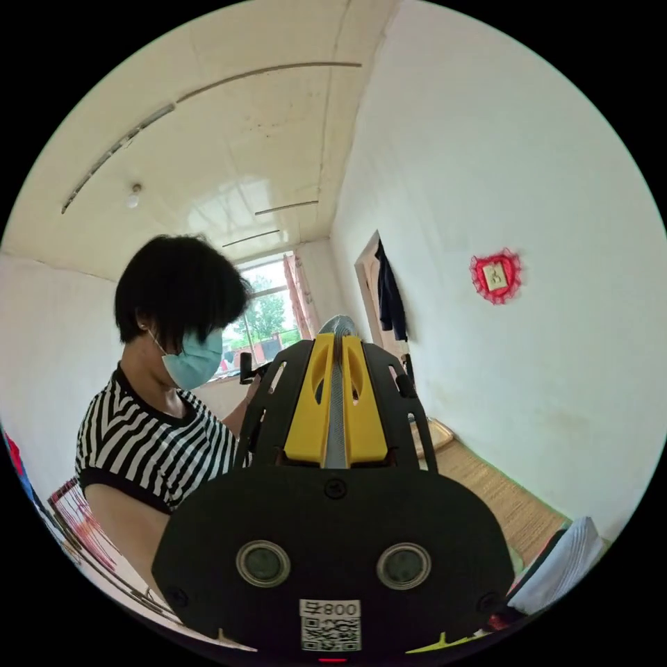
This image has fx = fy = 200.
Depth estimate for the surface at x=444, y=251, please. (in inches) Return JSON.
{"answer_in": 40.0}

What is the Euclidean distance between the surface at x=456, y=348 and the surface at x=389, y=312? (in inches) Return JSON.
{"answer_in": 32.8}

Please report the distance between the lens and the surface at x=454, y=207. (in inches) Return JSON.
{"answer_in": 31.5}

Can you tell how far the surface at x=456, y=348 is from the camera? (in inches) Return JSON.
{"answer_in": 44.7}

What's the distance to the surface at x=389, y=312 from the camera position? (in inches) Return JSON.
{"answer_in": 73.0}

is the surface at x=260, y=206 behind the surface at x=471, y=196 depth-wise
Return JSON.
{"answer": true}

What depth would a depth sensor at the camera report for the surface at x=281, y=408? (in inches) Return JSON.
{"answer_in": 2.8}

